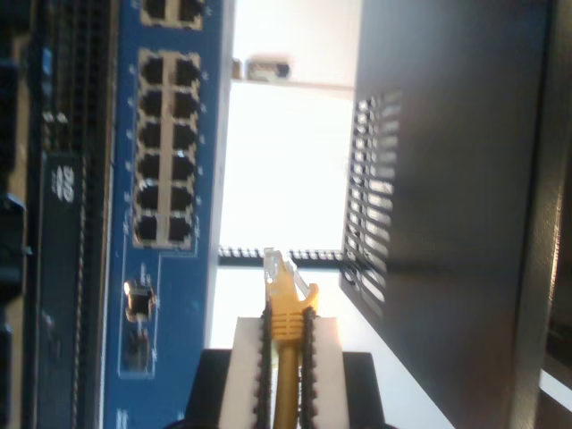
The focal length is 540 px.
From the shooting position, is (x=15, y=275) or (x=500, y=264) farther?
(x=500, y=264)

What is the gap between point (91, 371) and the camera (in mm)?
244

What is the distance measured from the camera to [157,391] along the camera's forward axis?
0.258 metres

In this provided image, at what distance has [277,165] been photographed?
105.8 cm

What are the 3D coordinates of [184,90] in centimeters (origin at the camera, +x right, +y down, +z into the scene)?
(-4.8, -5.4, 24.3)

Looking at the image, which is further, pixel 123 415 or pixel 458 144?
pixel 458 144

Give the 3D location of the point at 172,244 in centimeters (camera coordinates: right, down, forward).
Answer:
(-5.5, 1.5, 25.1)

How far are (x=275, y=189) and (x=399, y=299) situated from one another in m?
0.620

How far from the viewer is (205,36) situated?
0.792ft

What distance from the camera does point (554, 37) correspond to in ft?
0.894

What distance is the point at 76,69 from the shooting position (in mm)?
225

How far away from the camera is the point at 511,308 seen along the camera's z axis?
0.922ft

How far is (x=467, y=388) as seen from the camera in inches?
12.65

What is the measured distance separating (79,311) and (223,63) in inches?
5.00

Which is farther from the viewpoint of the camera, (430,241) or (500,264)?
(430,241)

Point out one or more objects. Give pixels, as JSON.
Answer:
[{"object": "cable", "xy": [286, 313]}]

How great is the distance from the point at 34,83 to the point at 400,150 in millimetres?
341

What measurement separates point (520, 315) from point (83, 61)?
0.774 ft
